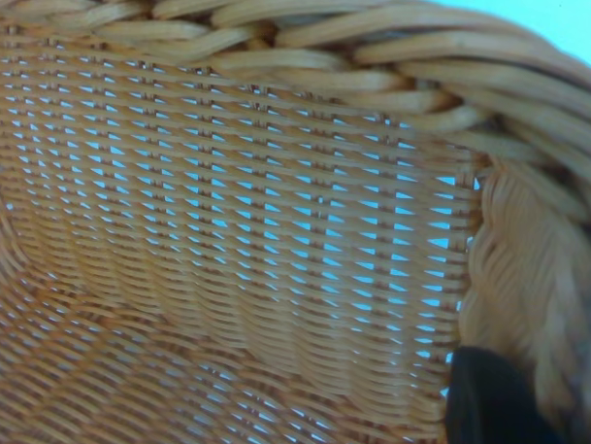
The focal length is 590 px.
the spot at column 527, row 425 distance from lens: 9 centimetres
the spot at column 481, row 420 → the spot at column 490, row 365 length: 2 centimetres
estimated depth of the spot at column 481, row 420: 10 centimetres
camera range to the spot at column 526, row 422: 9 centimetres
